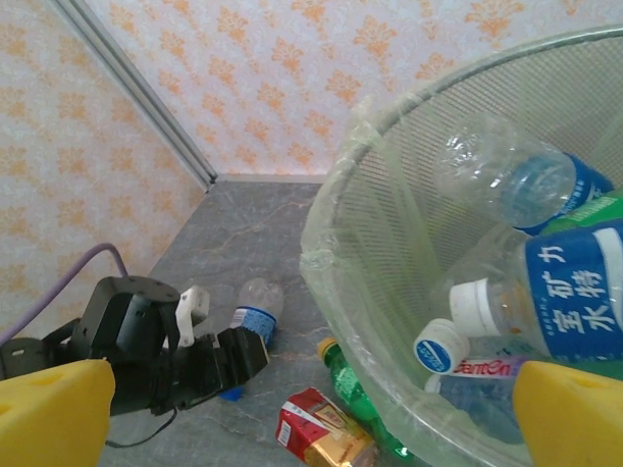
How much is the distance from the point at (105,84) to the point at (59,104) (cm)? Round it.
10
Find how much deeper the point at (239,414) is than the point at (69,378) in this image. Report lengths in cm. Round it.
42
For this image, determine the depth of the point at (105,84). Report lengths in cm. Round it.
74
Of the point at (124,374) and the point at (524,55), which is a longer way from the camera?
point at (124,374)
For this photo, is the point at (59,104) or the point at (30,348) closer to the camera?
point at (30,348)
